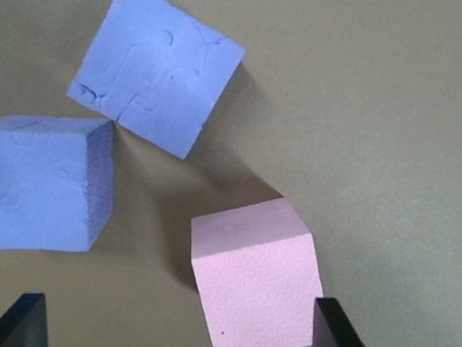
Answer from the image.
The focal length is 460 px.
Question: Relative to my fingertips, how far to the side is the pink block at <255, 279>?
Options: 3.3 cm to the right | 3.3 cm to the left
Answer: 3.3 cm to the right

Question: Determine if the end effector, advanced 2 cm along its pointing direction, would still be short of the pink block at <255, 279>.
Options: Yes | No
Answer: Yes

